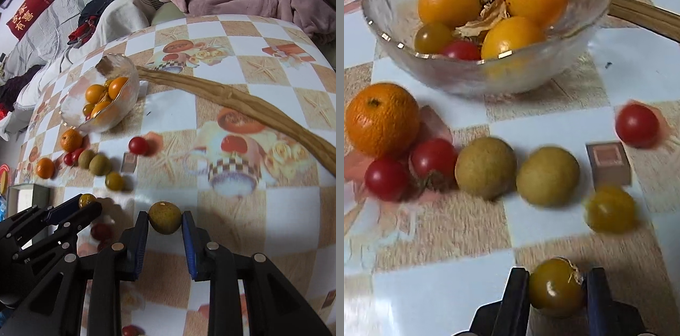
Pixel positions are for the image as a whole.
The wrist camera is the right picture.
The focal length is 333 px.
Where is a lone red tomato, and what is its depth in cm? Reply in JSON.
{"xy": [637, 124], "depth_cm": 15.1}
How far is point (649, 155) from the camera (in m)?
0.17
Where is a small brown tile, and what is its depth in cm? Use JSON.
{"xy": [607, 162], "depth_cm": 16.1}
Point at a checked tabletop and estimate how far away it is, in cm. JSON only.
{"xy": [674, 234], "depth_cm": 15.1}
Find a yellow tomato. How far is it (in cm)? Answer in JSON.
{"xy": [555, 294], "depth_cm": 10.9}
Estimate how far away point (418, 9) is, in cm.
15.7
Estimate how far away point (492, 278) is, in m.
0.14
